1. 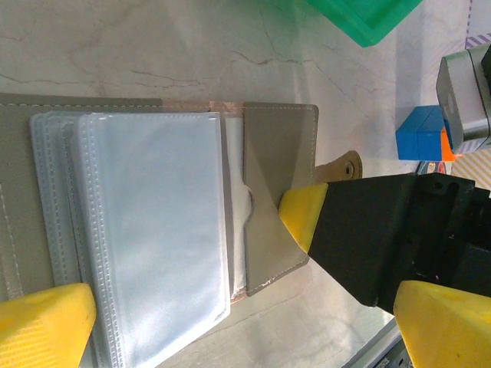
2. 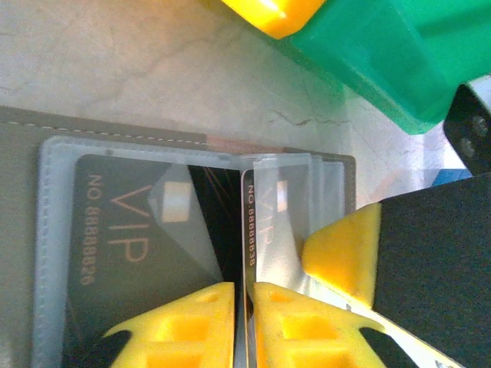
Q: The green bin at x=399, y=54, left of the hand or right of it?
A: It's right for the green bin at x=399, y=54.
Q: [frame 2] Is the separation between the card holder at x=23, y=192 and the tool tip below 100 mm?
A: Yes.
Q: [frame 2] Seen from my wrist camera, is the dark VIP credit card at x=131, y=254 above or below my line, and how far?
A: Offset is 25 mm up.
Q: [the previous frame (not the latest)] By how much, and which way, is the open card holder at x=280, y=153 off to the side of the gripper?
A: Approximately 22 mm right.
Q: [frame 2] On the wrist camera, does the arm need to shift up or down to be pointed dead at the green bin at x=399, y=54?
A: Move the hand up.
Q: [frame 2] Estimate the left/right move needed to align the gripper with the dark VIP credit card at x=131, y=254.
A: About 28 mm left.
